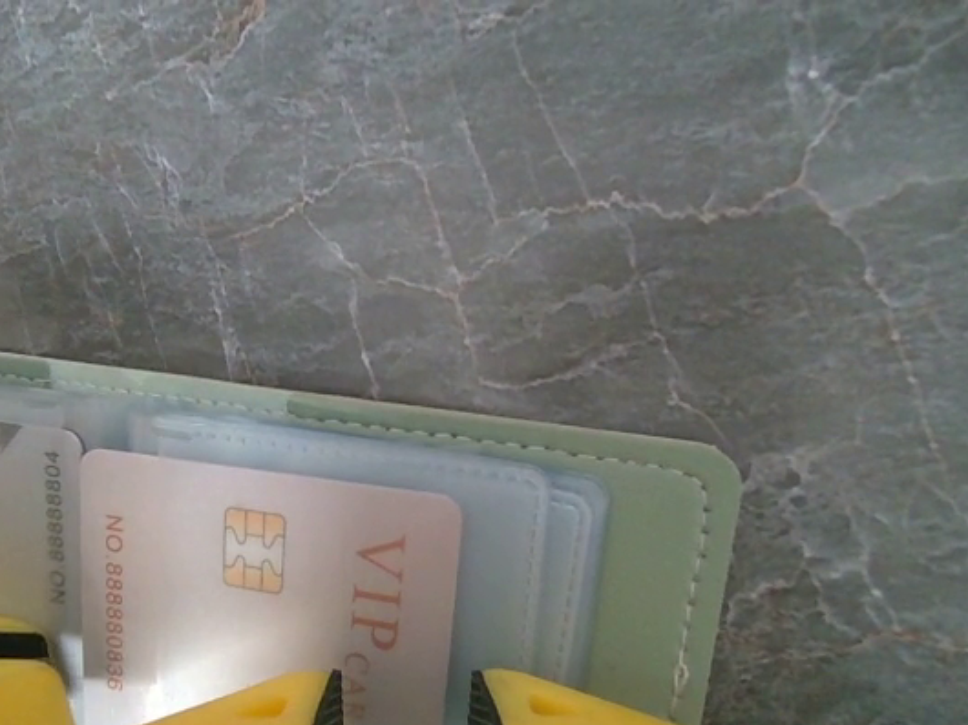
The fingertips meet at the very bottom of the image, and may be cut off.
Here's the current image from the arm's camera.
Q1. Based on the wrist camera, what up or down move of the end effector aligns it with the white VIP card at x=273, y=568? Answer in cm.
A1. Up 1.3 cm.

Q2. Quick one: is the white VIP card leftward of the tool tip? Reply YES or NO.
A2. YES.

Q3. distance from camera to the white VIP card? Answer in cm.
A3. 9.8 cm.

